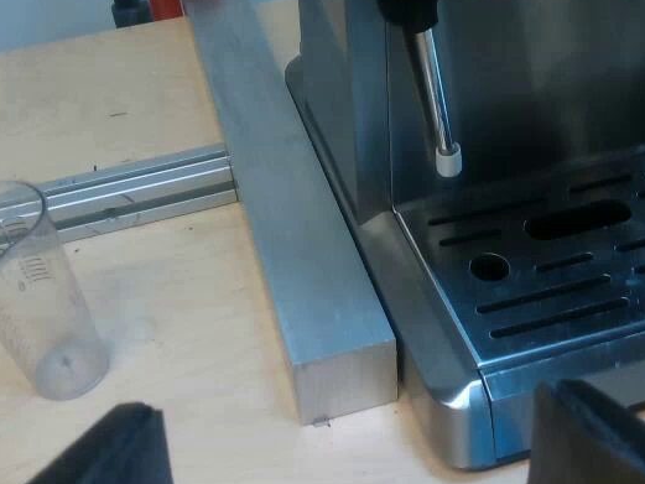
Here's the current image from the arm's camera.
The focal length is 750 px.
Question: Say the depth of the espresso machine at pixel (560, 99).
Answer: It's 15.3 in away.

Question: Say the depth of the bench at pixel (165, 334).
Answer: It's 16.8 in away.

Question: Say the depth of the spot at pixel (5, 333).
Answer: It's 14.1 in away.

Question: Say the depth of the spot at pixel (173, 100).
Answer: It's 24.2 in away.

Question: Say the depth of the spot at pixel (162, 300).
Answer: It's 17.6 in away.

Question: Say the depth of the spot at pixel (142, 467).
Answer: It's 4.1 in away.

